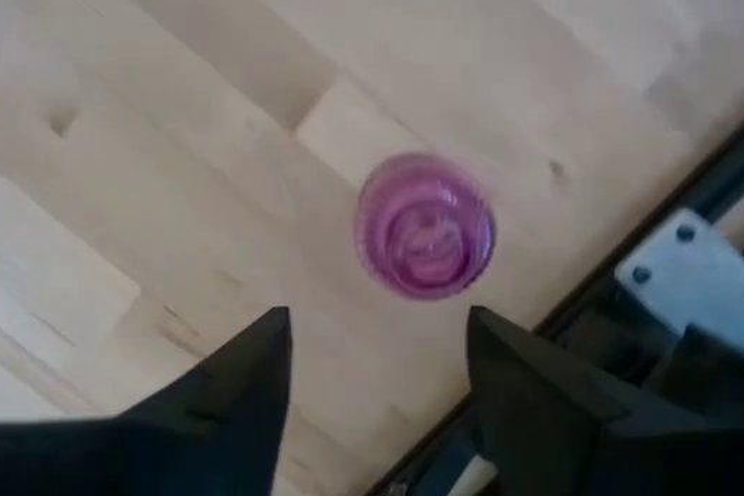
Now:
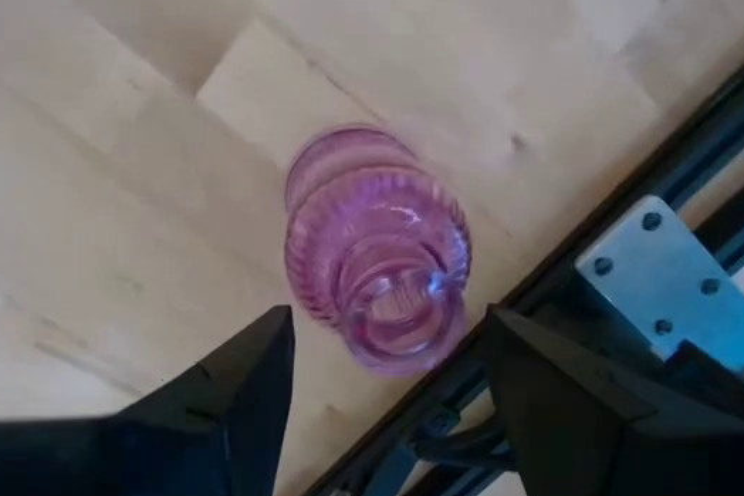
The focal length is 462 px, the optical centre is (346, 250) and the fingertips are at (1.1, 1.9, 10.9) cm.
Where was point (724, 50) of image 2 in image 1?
out of view
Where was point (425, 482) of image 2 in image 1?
[495, 483]
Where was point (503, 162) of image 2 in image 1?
[544, 185]
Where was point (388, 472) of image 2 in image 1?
[441, 467]
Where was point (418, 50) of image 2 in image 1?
[466, 96]
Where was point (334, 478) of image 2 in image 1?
[397, 474]
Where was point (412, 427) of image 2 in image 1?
[467, 426]
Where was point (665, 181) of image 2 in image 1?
[696, 198]
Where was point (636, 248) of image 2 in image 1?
[673, 257]
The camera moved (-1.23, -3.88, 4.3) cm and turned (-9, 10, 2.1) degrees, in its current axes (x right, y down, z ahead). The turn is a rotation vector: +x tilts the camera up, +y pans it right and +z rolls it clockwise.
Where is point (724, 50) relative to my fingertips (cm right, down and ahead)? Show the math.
Same point in image 1: out of view, so can't triangulate
Depth ≈ 21.0 cm
Right of the camera ≈ 17.4 cm
Down from the camera ≈ -9.2 cm
Offset = (right, down, depth) − fingertips = (17.4, -9.2, 21.0) − (1.1, 1.9, 10.9) = (16.3, -11.1, 10.1) cm
If I closed now, would that point be between the fingertips? no
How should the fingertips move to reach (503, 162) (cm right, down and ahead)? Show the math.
Same point in image 1: (544, 185)
Lens distortion: small
With the camera's turn undone = (544, 185) rotated by (9, -10, -2.1) degrees = (456, 109)
Disparity in y = 109 − 162 = -53 px
Pixels from centre = 109 − 250 = -141 px
Depth = (focal length × move down − pixels from centre × move ahead) ÷ disparity = (462 × (-3.88) − (-141) × 4.3) ÷ (-53) = (-1792.56 − (-606.3)) ÷ (-53) = -1186.26 ÷ (-53) = 22.4 cm
Right of the camera = (x − centre x) × depth ÷ focal length = (503 − 346) × 22.4 ÷ 462 = 7.6 cm
Down from the camera = (y − centre y) × depth ÷ focal length = (162 − 250) × 22.4 ÷ 462 = -4.3 cm
Offset = (right, down, depth) − fingertips = (7.6, -4.3, 22.4) − (1.1, 1.9, 10.9) = (6.5, -6.2, 11.5) cm
If I closed now, would that point be between the fingertips? no
